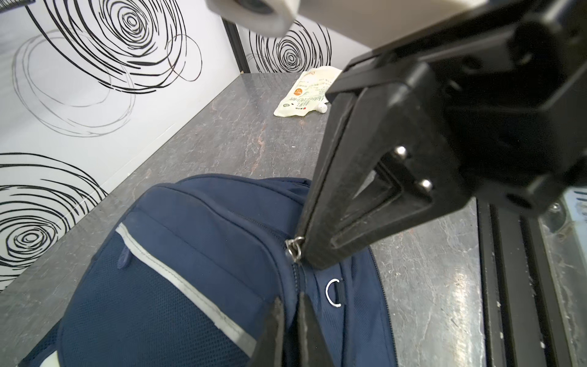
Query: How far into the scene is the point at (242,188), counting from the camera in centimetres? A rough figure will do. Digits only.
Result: 18
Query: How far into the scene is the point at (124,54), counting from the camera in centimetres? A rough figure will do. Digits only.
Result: 51
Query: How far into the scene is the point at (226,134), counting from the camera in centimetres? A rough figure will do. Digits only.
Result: 55
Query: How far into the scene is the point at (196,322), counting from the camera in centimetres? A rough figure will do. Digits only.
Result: 12
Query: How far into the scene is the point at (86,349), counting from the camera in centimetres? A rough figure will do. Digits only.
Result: 16
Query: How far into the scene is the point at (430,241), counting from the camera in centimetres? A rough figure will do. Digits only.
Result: 27
